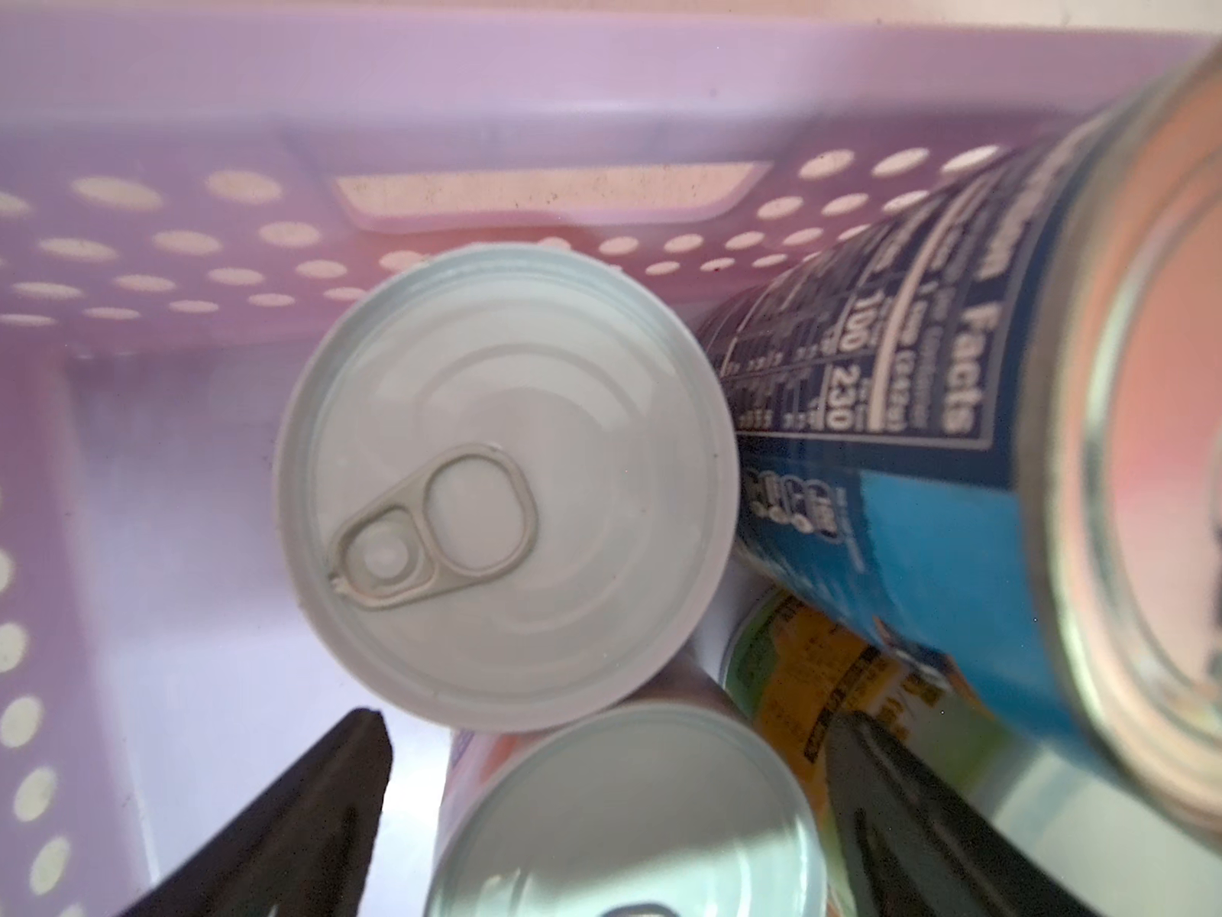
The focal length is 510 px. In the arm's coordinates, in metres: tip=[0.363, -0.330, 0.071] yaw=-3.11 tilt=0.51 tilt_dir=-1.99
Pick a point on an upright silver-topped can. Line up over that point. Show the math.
Upright silver-topped can: at (622, 816)
Spot straight below the gripper: (605, 741)
Error right in the image ≈ 0.002 m
Error up in the image ≈ -0.011 m
Image right, in the arm's axes = (cos(yaw), sin(yaw)) = (cos(-3.11), sin(-3.11)) = (-1.000, -0.032)
Image up, in the arm's axes = (-sin(yaw), cos(yaw)) = (0.032, -1.000)
Move = error right × image right + error up × image up = 0.002 × (-1.000, -0.032) + (-0.011) × (0.032, -1.000) = (-0.002, 0.011) m
Goal = tip + move = (0.363, -0.330) + (-0.002, 0.011) = (0.361, -0.319) m
Length of the move = √((-0.002)² + 0.011²) = 0.011 m
Already lined up (within 0.02 m)? 0.011 < 0.02, so yes
